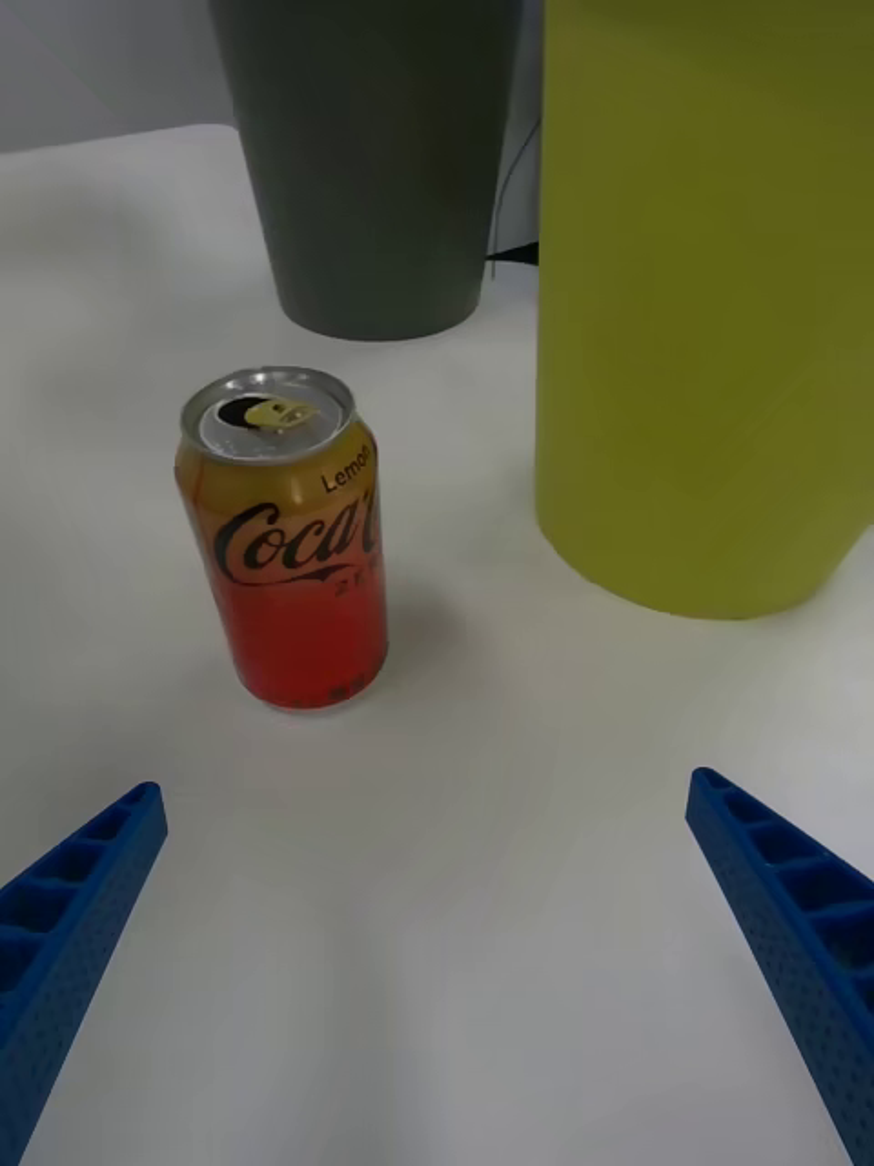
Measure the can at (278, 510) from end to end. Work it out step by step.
Actual size ≈ 12.7 cm
Edges: (270, 369), (291, 707)
Size in pixels = √((291 − 270)² + (707 − 369)²) = 339 px
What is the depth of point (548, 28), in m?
0.231
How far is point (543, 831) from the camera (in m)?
0.259
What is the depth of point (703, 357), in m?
0.243
